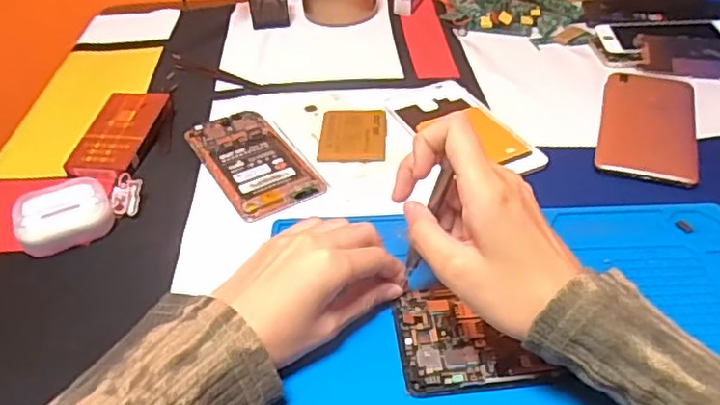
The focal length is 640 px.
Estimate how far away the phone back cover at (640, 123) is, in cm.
53.6
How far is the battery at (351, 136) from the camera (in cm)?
53.8
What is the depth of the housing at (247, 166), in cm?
52.5
